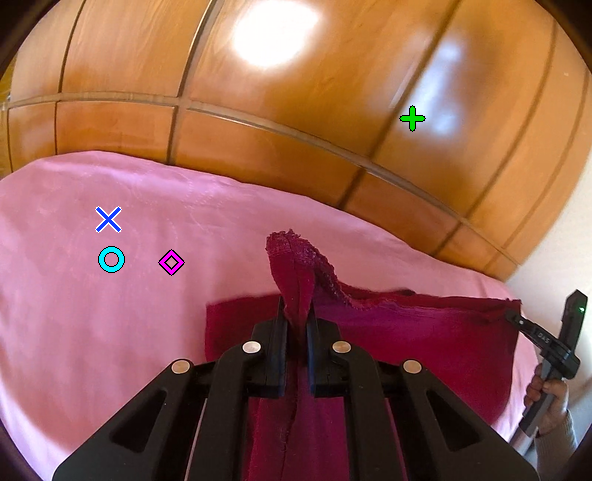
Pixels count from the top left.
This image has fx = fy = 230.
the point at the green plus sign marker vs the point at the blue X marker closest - the point at the blue X marker
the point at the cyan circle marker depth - 21cm
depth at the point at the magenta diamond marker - 25cm
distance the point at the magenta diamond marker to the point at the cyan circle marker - 8cm
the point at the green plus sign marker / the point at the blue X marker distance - 57cm
